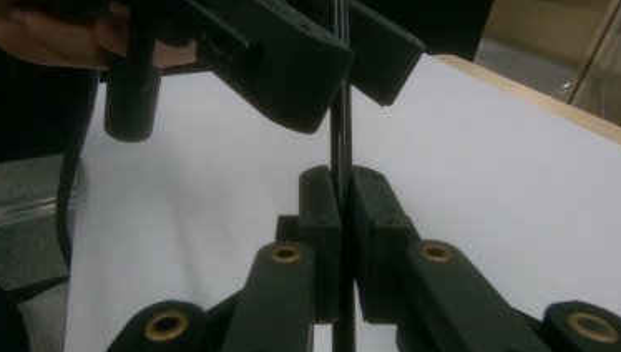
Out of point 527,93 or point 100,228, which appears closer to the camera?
point 100,228

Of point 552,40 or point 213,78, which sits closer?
point 213,78

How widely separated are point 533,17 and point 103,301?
1.625 metres

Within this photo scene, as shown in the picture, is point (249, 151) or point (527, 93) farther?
point (527, 93)

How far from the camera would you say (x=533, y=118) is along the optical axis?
0.414m

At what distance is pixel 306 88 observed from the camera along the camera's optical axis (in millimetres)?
79

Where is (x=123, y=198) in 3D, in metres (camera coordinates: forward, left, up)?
(0.281, 0.147, -0.018)

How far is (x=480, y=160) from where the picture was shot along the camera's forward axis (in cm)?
34.2

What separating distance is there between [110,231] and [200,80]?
26.7 centimetres

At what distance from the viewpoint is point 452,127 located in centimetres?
39.0

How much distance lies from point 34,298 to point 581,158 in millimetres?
528

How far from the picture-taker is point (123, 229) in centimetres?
25.4

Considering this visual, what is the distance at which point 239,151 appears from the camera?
33.7 cm

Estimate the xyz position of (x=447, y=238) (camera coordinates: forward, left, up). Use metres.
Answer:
(0.260, -0.098, -0.044)

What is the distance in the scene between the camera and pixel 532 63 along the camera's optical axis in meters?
1.400

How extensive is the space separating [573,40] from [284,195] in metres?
1.441

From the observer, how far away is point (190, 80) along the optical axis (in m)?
0.463
